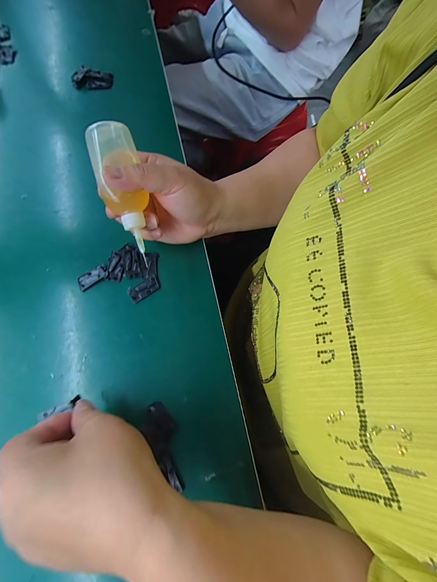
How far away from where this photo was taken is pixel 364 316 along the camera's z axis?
0.166 metres

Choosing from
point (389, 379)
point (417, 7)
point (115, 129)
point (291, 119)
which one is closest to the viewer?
point (389, 379)

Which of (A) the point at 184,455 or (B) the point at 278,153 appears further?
(B) the point at 278,153

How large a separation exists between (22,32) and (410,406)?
107.2 centimetres

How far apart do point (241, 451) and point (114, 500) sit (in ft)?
0.461

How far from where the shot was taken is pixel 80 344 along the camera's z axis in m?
0.284

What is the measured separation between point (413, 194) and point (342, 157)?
65 mm

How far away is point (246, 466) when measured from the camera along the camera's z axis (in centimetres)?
25.2

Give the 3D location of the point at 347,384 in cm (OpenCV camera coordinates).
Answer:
(7.5, 5.4, 16.0)

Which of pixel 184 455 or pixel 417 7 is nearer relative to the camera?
pixel 417 7

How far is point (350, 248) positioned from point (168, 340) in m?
0.191

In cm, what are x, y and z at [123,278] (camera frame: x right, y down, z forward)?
(-10.5, -1.4, 30.6)

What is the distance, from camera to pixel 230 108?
1.995ft

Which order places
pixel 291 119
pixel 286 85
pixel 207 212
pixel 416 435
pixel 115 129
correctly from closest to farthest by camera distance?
1. pixel 416 435
2. pixel 115 129
3. pixel 207 212
4. pixel 286 85
5. pixel 291 119

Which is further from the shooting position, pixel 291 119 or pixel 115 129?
pixel 291 119

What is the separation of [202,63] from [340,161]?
54.0cm

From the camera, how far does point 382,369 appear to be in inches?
5.90

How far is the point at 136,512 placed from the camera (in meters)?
0.147

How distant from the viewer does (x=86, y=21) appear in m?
0.436

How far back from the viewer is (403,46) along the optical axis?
6.80 inches

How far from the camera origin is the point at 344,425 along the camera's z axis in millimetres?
153

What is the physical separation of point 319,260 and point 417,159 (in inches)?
3.11

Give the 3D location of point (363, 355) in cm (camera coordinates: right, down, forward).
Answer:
(8.4, 3.7, 16.0)
